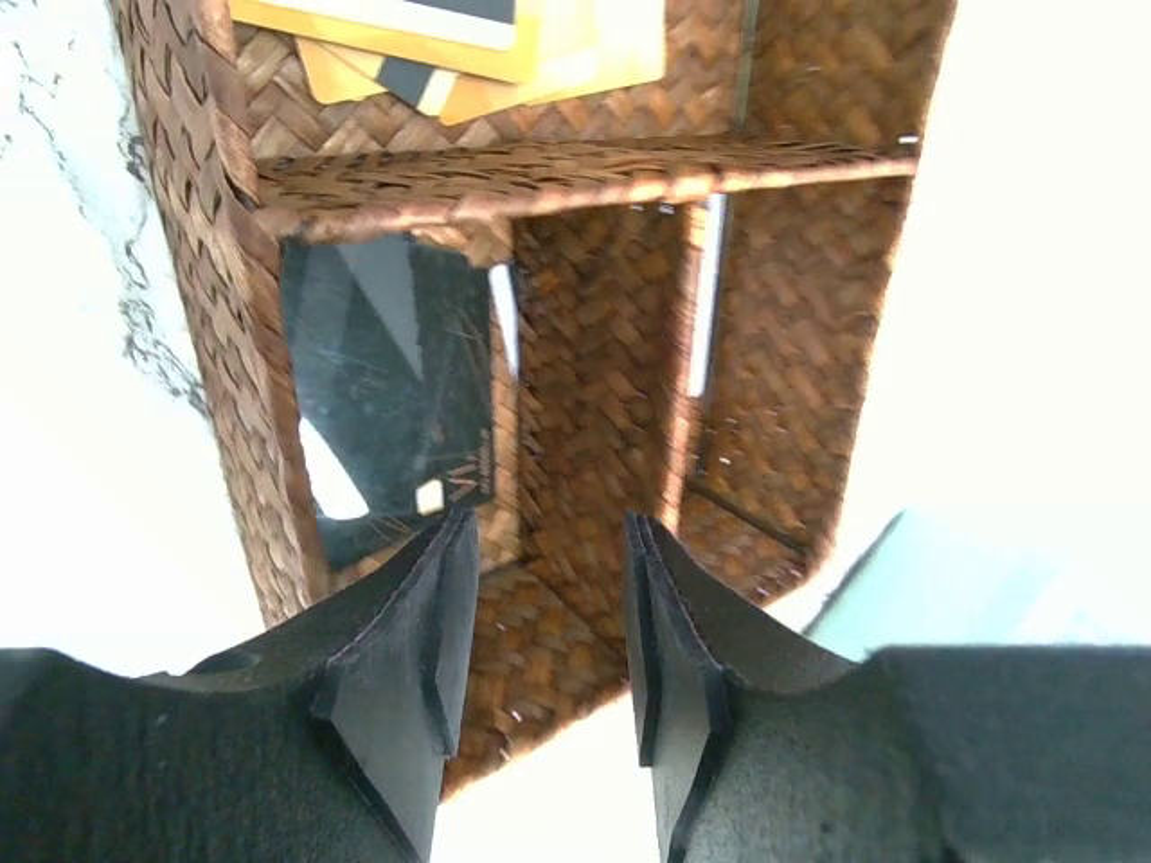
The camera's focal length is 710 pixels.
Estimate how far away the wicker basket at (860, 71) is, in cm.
20.8
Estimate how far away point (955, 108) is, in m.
0.35
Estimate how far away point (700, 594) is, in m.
0.10
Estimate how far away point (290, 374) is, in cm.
11.7
